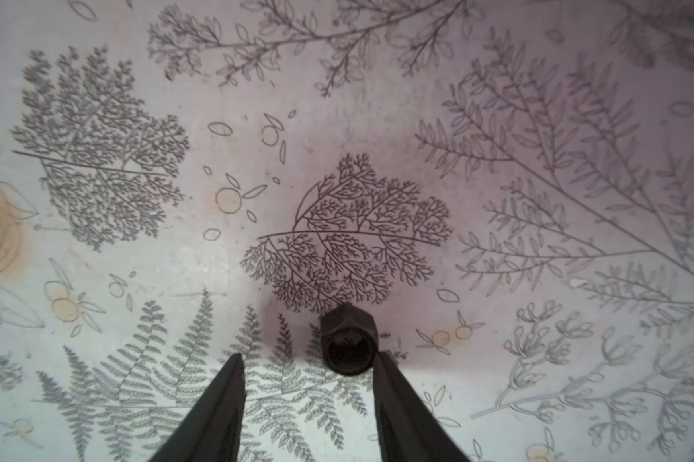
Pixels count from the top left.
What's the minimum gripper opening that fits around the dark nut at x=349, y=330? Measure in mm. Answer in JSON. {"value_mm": 20}
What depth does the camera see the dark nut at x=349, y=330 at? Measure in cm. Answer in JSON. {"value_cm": 9.5}
